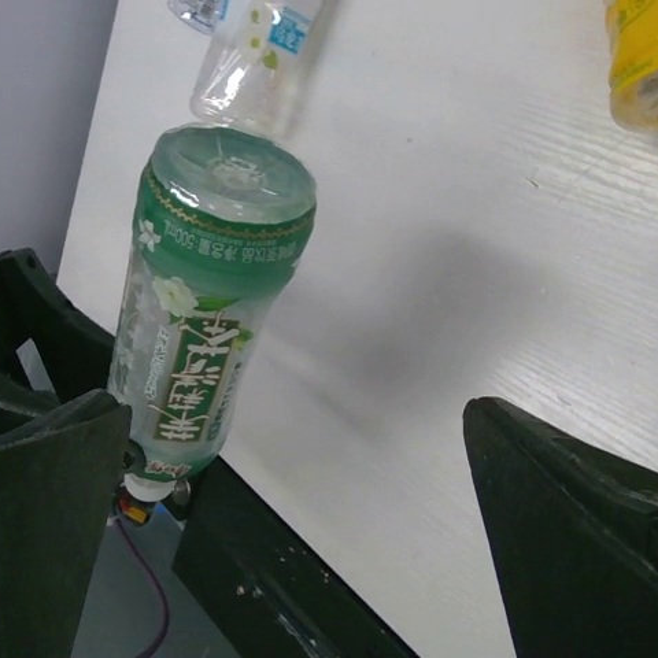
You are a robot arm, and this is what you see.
Would moving right or moving left take the gripper toward the white cap seen at (x=148, y=490)? Format: JSON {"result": "left"}
Suppose the gripper extends 100 millimeters forward. Do the fingertips end up short of the point level with the white cap seen at (x=148, y=490)? Format: JSON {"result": false}
